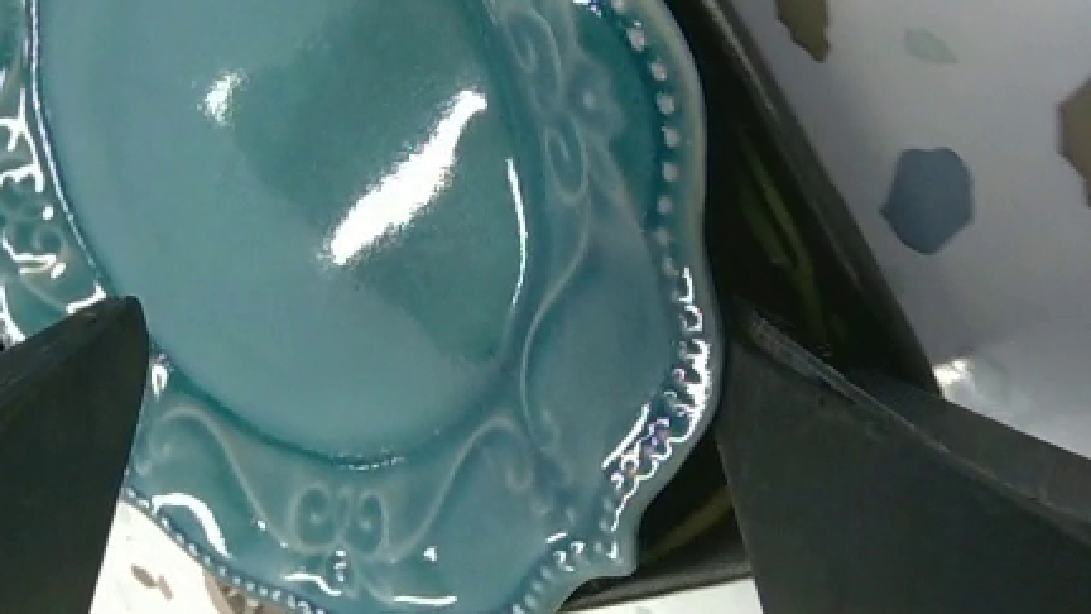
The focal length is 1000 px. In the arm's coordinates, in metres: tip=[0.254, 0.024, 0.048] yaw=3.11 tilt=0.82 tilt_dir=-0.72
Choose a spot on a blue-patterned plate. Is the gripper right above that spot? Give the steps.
Blue-patterned plate: pixel (294, 54)
Spot straight below the gripper: (497, 270)
Offset right in the image ≈ -0.046 m
Offset up in the image ≈ 0.030 m
Image right, in the arm's axes = (cos(yaw), sin(yaw)) = (cos(3.11), sin(3.11)) = (-1.000, 0.032)
Image up, in the arm's axes = (-sin(yaw), cos(yaw)) = (-0.032, -1.000)
Move = offset right · image right + offset up · image up = -0.046 · (-1.000, 0.032) + 0.030 · (-0.032, -1.000) = (0.045, -0.031) m
Target = tip + move = (0.254, 0.024) + (0.045, -0.031) = (0.299, -0.007) m
Distance to move = √(0.045² + (-0.031)²) = 0.055 m
Lined up (within 0.02 m)? 0.055 ≥ 0.02, so no
